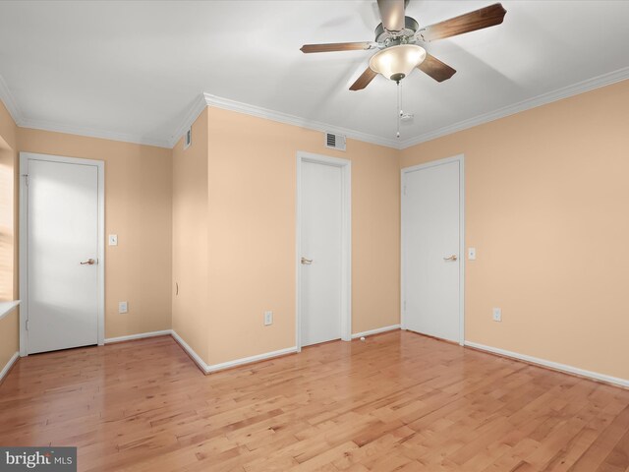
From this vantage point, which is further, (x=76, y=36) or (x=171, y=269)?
(x=171, y=269)

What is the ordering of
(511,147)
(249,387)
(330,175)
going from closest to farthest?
1. (249,387)
2. (511,147)
3. (330,175)

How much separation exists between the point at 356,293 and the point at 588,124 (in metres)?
2.68

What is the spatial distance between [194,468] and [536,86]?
364 centimetres

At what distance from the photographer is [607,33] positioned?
2154mm

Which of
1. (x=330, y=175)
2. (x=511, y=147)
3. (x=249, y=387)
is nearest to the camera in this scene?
(x=249, y=387)

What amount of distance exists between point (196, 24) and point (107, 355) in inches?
125

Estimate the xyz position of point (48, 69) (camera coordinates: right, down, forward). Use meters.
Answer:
(-1.95, -1.22, 2.51)

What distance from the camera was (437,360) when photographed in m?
3.28

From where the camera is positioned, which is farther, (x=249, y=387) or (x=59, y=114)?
(x=59, y=114)

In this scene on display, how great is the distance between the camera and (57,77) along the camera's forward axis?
8.63 feet

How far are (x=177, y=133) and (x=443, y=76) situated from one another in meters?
2.97

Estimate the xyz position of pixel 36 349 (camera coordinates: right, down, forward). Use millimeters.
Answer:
(-2843, 1162, 3506)

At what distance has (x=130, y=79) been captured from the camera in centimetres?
267

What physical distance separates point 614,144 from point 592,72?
0.58 meters

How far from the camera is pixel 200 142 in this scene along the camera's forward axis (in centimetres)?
324

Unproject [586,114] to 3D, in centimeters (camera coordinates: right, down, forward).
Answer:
(225, -101, 284)

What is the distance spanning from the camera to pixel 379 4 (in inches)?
66.6

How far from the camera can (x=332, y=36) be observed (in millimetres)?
2170

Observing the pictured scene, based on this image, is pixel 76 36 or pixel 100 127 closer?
pixel 76 36

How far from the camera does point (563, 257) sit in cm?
295

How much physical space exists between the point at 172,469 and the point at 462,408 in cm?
184

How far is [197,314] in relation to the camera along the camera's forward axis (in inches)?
130
